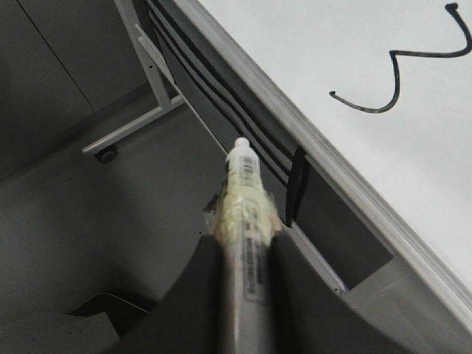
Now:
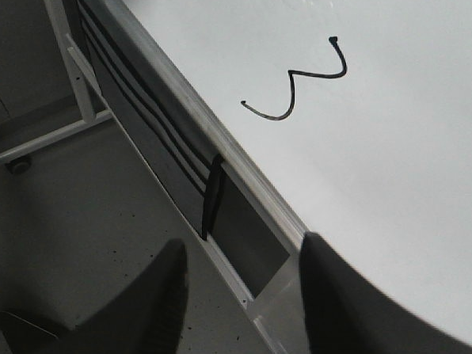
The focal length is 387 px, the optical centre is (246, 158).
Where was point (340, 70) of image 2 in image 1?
[464, 46]
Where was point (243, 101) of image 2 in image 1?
[332, 92]
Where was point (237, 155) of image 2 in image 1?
[329, 155]
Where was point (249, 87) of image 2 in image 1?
[339, 74]
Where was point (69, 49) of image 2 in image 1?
[139, 39]
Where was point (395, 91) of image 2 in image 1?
out of view
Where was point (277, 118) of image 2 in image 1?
[377, 110]
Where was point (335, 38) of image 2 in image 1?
[454, 5]
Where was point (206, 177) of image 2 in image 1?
[288, 169]
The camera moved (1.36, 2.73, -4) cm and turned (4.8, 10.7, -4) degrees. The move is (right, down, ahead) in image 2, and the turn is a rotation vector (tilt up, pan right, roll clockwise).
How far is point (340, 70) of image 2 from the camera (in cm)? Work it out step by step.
Same point in image 1: (464, 46)
Lens distortion: small
With the camera's turn undone = (464, 46) rotated by (-4.8, -10.7, 4) degrees = (379, 99)
Shift in x = 379 − 340 = 39 px
Pixels from centre = 379 − 246 = 133 px
Depth = (focal length × move right − pixels from centre × move ahead) ÷ shift = (387 × 1.36 − 133 × (-4)) ÷ 39 = (526.32 − (-532)) ÷ 39 = 1058.32 ÷ 39 = 27.1 cm
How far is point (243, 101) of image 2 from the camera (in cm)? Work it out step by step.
Same point in image 1: (332, 92)
Lens distortion: small
With the camera's turn undone = (332, 92) rotated by (-4.8, -10.7, 4) degrees = (261, 130)
Shift in y = 130 − 101 = 29 px
Pixels from centre = 130 − 158 = -28 px
Depth = (focal length × move down − pixels from centre × move ahead) ÷ shift = (387 × 2.73 − (-28) × (-4)) ÷ 29 = (1056.51 − 112) ÷ 29 = 944.51 ÷ 29 = 32.6 cm
